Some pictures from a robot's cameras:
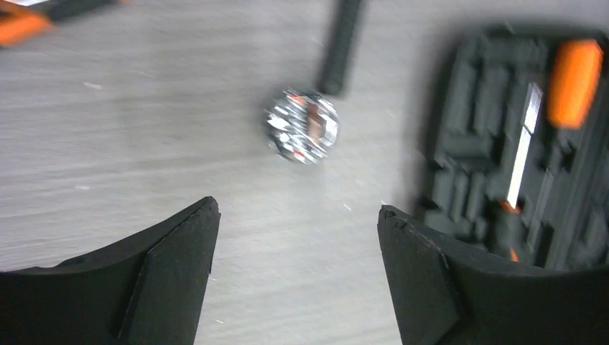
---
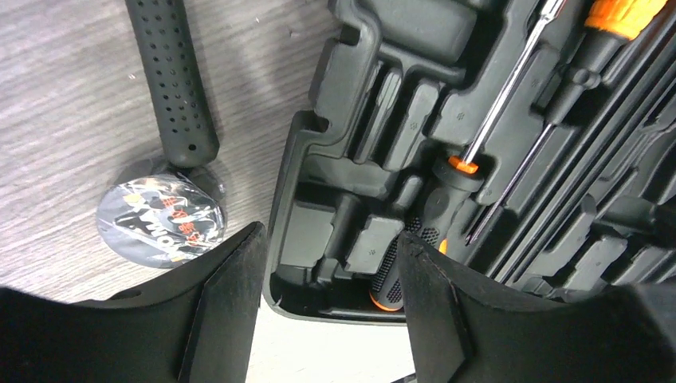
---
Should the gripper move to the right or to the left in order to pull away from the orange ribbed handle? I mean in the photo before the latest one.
Left.
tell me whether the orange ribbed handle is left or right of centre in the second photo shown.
Right.
